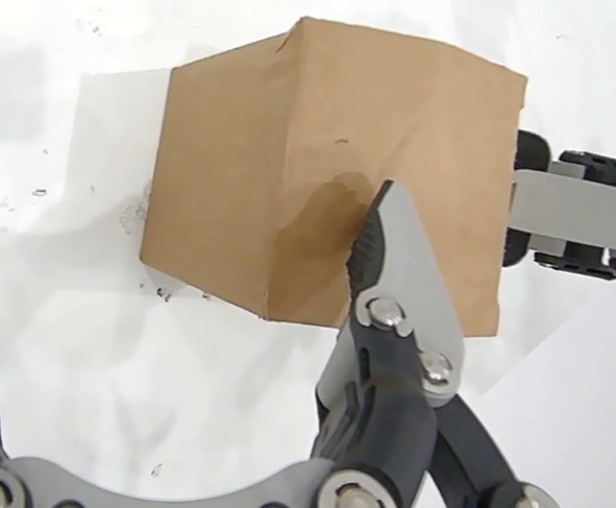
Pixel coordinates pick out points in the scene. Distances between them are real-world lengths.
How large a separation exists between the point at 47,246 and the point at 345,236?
10.2 cm

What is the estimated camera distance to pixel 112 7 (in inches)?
6.53

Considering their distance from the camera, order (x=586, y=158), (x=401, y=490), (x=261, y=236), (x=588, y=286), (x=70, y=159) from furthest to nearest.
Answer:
(x=588, y=286), (x=586, y=158), (x=70, y=159), (x=261, y=236), (x=401, y=490)

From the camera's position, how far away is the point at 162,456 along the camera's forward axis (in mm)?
209

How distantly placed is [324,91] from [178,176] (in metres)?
0.064

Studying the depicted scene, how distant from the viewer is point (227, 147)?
0.155 m

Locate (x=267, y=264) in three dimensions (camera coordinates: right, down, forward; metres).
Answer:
(-0.011, 0.003, 0.142)

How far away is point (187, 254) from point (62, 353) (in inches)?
2.40

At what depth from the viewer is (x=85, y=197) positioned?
17.0 cm

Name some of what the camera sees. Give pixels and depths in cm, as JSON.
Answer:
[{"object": "dark stain", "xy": [319, 226], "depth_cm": 14.5}]

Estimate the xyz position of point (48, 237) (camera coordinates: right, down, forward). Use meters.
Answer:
(-0.090, -0.004, 0.163)

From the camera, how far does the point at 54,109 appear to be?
0.515 ft

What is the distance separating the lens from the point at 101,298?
7.12 inches

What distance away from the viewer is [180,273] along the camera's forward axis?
16.9 cm

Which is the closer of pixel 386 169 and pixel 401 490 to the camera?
pixel 401 490

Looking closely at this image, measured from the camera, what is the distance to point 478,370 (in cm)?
36.2
